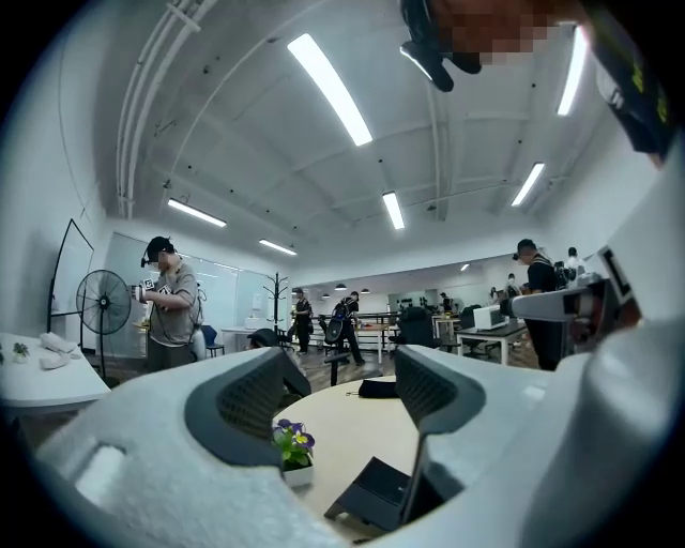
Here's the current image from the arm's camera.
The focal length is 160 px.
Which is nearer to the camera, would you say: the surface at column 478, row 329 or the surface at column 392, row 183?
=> Comparing how far the surface at column 478, row 329 and the surface at column 392, row 183 are from the camera, the nearer is the surface at column 478, row 329.
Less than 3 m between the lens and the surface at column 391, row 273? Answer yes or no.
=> no
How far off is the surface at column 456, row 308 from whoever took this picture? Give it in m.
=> The surface at column 456, row 308 has a depth from the camera of 4.89 m.
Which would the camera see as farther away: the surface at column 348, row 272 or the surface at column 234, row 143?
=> Between the surface at column 348, row 272 and the surface at column 234, row 143, the object deeper in the scene is the surface at column 348, row 272.
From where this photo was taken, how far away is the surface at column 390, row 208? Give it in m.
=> Relative to the camera, the surface at column 390, row 208 sits at a depth of 2.62 m.
